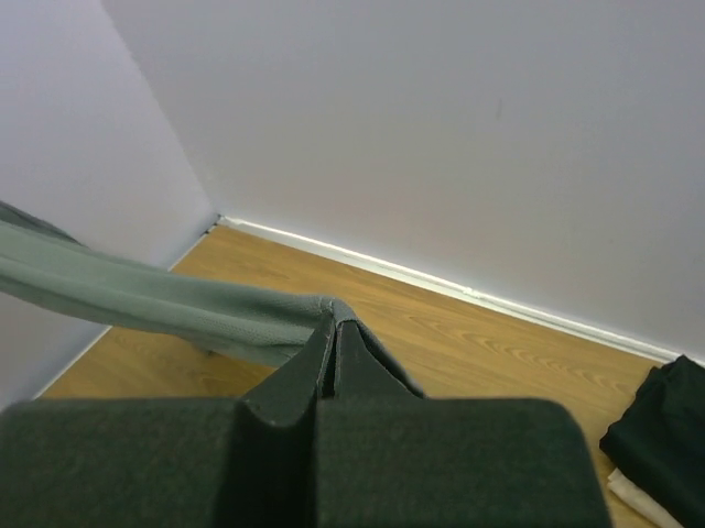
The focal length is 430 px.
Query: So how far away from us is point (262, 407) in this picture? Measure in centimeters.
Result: 7.4 centimeters
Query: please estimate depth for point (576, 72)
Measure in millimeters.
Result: 427 millimeters
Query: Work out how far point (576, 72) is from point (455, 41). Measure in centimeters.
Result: 13.0 centimeters
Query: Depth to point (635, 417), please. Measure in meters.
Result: 0.486 meters
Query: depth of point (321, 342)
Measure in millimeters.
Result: 115 millimeters
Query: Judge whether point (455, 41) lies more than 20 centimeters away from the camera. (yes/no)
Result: yes
